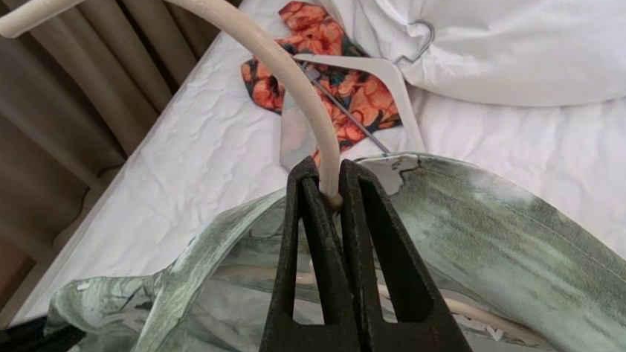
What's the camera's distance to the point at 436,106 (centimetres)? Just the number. 97.6
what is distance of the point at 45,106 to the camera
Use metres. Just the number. 1.691
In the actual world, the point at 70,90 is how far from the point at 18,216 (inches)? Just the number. 20.3
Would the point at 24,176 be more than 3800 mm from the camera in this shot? nope
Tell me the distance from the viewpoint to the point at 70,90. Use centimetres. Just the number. 174.5
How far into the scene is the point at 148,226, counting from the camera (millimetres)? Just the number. 969
